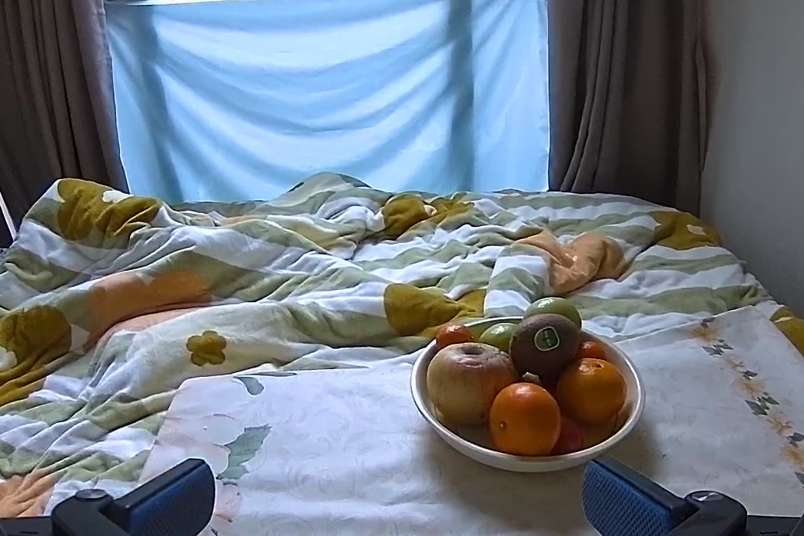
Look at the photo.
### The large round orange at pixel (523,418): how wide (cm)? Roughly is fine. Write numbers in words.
five centimetres

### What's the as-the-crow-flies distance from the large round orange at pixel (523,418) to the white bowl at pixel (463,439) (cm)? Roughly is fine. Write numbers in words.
five centimetres

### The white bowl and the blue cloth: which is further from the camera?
the blue cloth

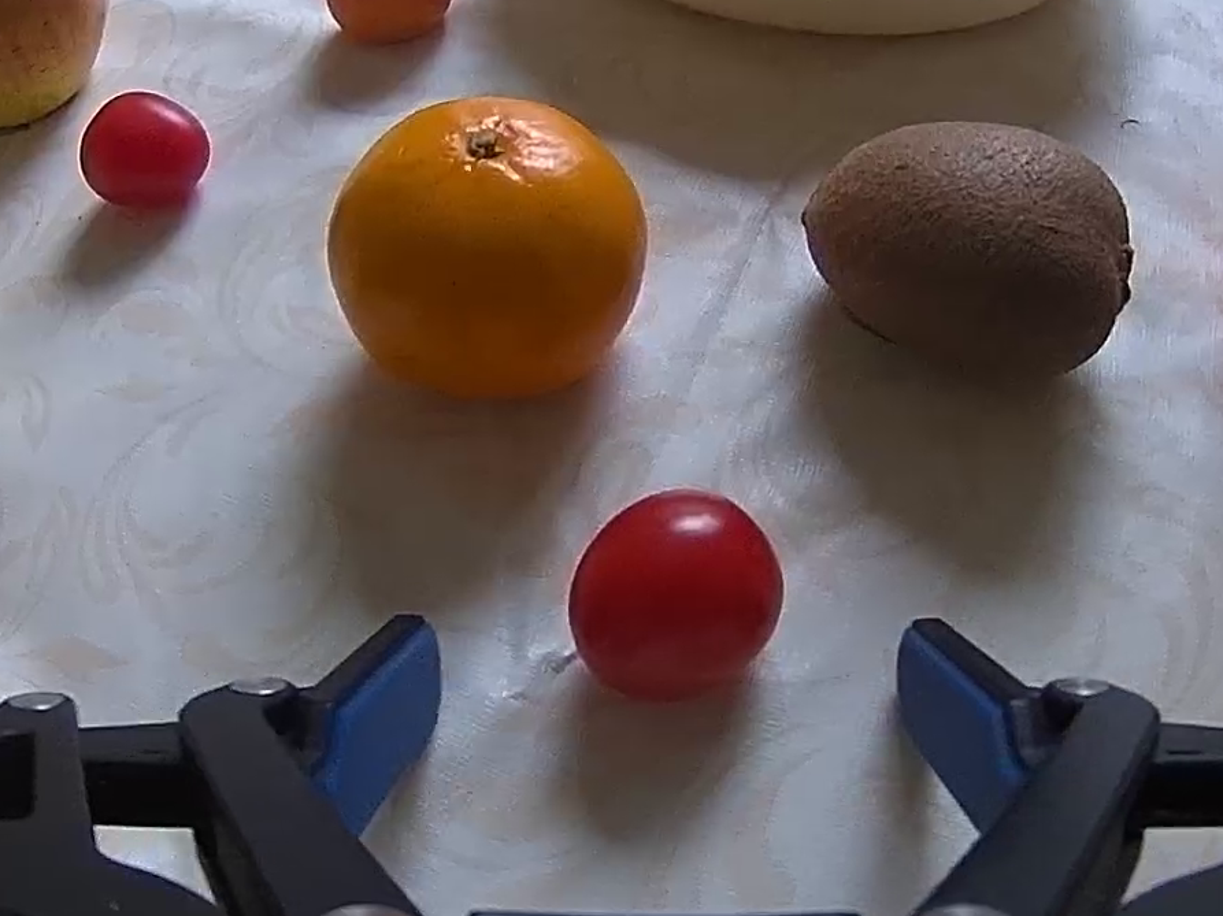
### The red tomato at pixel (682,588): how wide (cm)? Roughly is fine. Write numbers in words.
three centimetres

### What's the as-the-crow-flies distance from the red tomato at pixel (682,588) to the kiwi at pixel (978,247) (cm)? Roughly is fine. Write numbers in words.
eight centimetres

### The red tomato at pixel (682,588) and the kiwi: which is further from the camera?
the kiwi

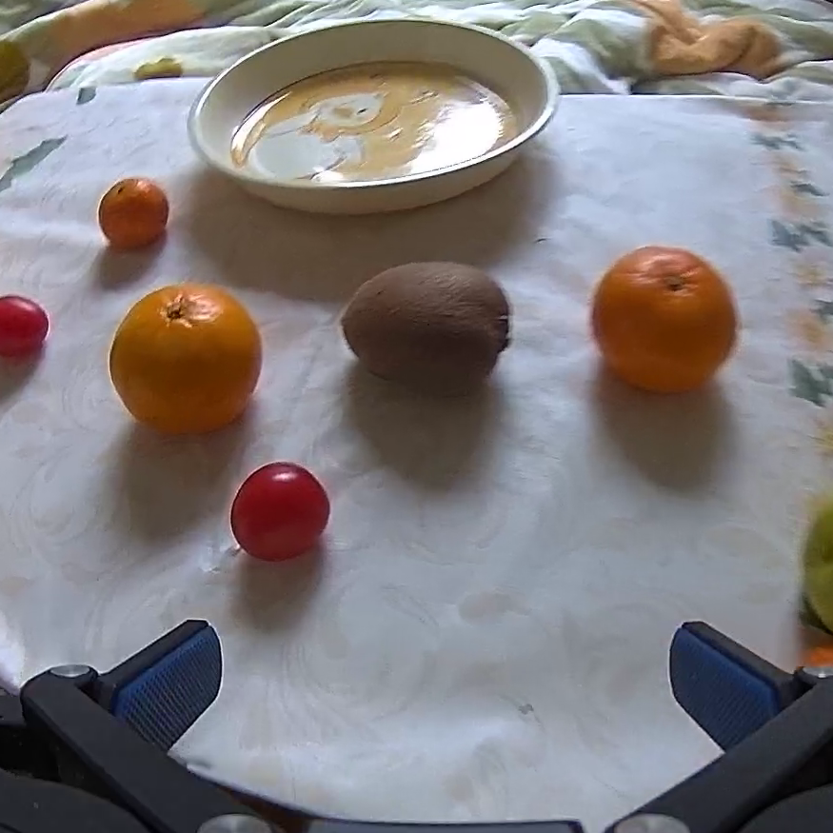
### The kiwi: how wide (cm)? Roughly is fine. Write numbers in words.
six centimetres

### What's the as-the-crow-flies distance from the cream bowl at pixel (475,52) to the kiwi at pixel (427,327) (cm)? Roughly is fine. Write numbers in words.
twenty-four centimetres

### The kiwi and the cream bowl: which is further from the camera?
the cream bowl

